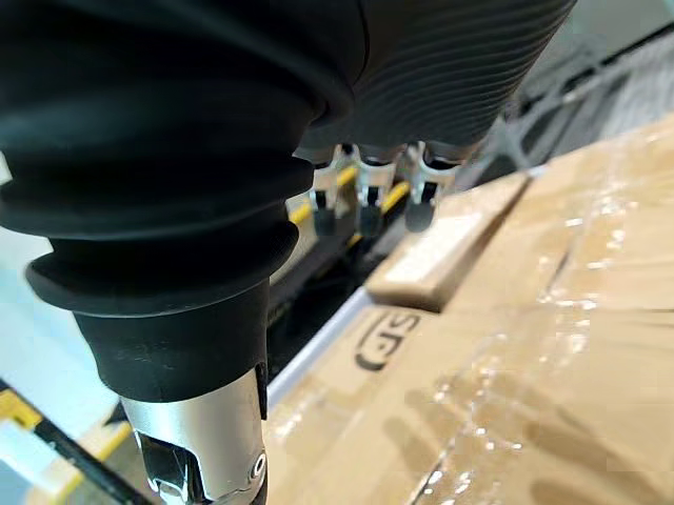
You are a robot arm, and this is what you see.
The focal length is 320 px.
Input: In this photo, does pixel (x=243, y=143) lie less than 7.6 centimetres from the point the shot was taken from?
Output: yes
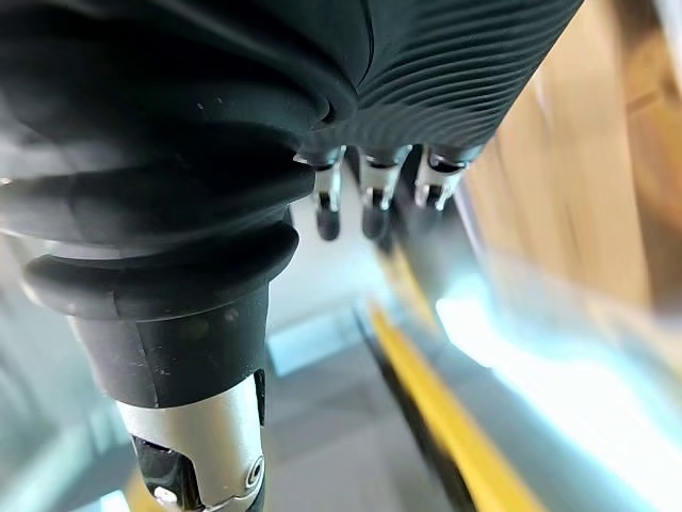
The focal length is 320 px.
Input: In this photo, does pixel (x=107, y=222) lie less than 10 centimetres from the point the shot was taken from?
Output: yes
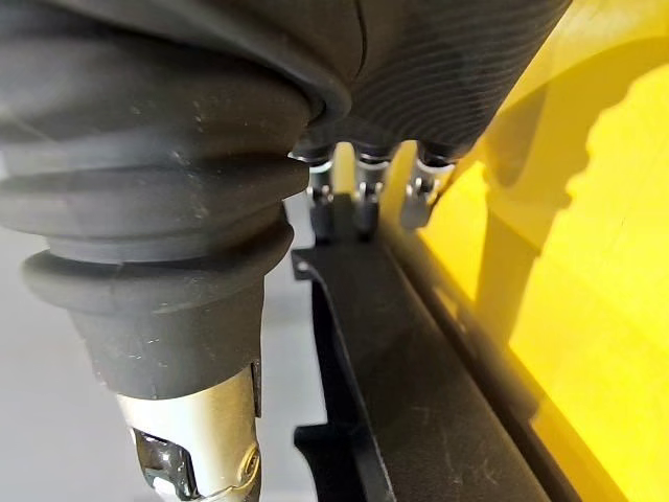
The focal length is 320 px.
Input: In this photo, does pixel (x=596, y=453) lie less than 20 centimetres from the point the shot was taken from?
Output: yes
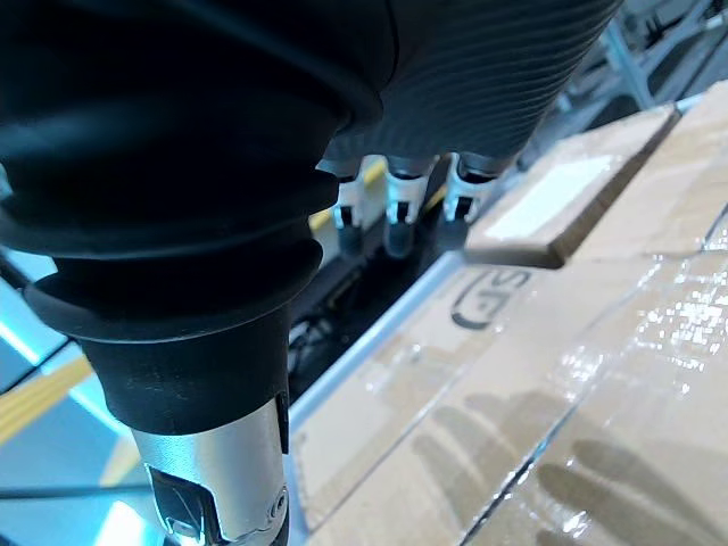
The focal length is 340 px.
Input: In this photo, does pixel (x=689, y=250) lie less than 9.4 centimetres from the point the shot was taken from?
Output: no
